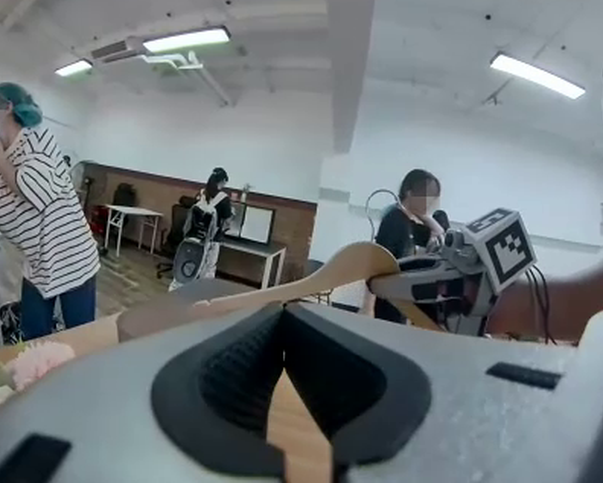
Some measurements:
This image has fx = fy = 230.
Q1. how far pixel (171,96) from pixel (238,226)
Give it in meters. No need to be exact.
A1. 2.94 m or so.

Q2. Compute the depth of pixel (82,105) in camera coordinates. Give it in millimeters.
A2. Around 3131 mm.

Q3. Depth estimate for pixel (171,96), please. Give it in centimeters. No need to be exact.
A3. Close to 325 cm.

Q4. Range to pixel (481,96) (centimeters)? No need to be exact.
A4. Roughly 244 cm from the viewpoint.

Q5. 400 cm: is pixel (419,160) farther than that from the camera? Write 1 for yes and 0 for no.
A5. 0

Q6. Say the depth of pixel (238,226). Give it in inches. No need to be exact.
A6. I'd estimate 108 in.

